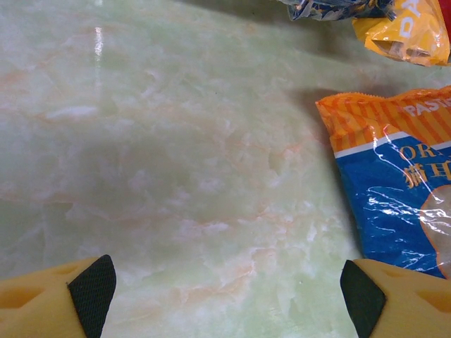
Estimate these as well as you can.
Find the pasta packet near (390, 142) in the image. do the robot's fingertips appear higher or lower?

The robot's fingertips are lower in the image.

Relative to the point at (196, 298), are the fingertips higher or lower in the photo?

In the photo, the fingertips appear higher than the point at (196, 298).

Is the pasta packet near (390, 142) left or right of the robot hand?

For the pasta packet near (390, 142), it's right.

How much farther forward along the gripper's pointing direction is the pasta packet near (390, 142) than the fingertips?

12.6 centimeters or so.

